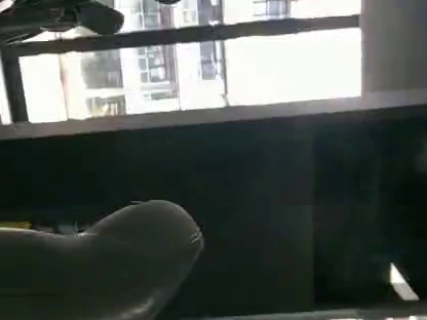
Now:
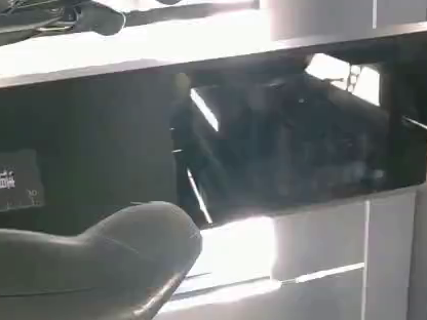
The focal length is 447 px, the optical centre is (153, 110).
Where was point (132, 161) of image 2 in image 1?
[263, 225]
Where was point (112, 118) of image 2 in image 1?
[244, 173]
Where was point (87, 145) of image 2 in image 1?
[212, 202]
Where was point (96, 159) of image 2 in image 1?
[221, 220]
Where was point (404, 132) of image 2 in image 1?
out of view
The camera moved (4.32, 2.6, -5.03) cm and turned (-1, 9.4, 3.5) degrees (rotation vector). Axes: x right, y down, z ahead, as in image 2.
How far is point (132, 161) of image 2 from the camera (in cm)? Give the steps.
Same point in image 1: (263, 225)
Lens distortion: small
With the camera's turn undone = (263, 225) rotated by (1, -9.4, -3.5) degrees = (194, 209)
Parallax in x = 194 − 132 = 62 px
Pixels from centre = 194 − 153 = 41 px
Depth = (focal length × move right − pixels from centre × move ahead) ÷ parallax = (447 × 4.32 − 41 × (-5.03)) ÷ 62 = (1931.04 − (-206.23)) ÷ 62 = 2137.27 ÷ 62 = 34.5 cm
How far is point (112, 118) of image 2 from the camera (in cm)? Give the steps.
Same point in image 1: (244, 173)
Lens distortion: small
With the camera's turn undone = (244, 173) rotated by (1, -9.4, -3.5) degrees = (173, 161)
Parallax in x = 173 − 112 = 61 px
Pixels from centre = 173 − 153 = 20 px
Depth = (focal length × move right − pixels from centre × move ahead) ÷ parallax = (447 × 4.32 − 20 × (-5.03)) ÷ 61 = (1931.04 − (-100.6)) ÷ 61 = 2031.64 ÷ 61 = 33.3 cm
